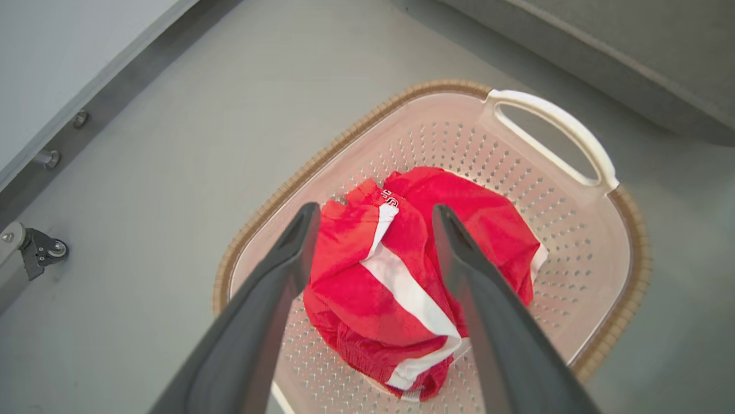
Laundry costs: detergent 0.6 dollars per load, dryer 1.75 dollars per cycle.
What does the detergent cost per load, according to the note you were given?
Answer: 0.6 dollars
Checking: how far is the cream perforated basket near (592,246) from my camera right now? Use inches. Just the number.
Answer: 8.9
Depth reading at point (209,102)? Use inches. Just the number.
Answer: 19.2
Between point (594,268) and point (441,145), which is at greater depth?
Answer: point (441,145)
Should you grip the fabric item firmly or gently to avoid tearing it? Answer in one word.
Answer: Gently
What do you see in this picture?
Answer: A crumpled red and white garment lies in a pale perforated basket on a grey floor, with two dark gripper fingers reaching over it.
the depth at point (57,70)? Use inches. Just the number.
Answer: 15.7
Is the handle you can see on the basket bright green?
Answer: No, it's white.
